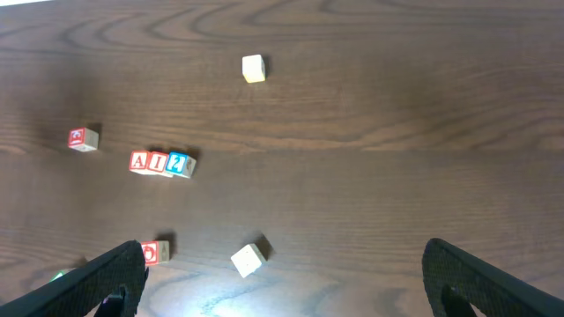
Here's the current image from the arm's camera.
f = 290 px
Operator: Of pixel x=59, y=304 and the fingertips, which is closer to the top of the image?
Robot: The fingertips
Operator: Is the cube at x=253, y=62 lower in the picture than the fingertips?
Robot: No
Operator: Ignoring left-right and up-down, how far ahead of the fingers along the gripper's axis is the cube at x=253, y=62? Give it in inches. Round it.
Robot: 16
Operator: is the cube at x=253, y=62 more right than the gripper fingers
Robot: No
